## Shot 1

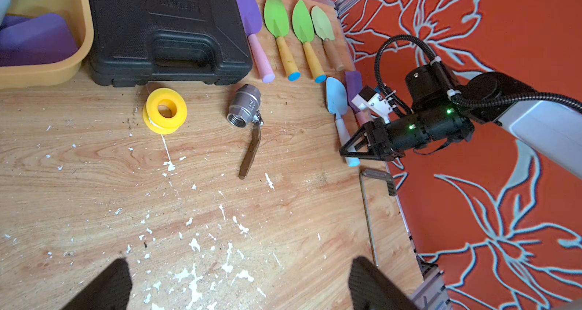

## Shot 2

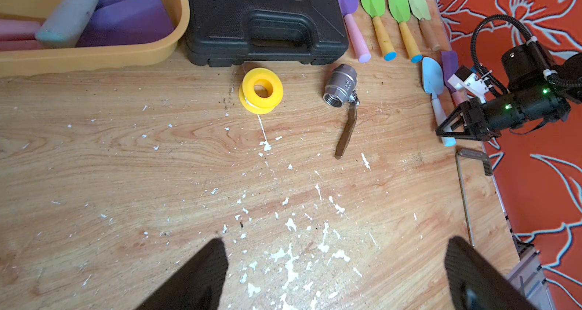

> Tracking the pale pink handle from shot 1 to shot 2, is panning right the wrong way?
no
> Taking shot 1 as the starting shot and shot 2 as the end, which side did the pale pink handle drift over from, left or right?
left
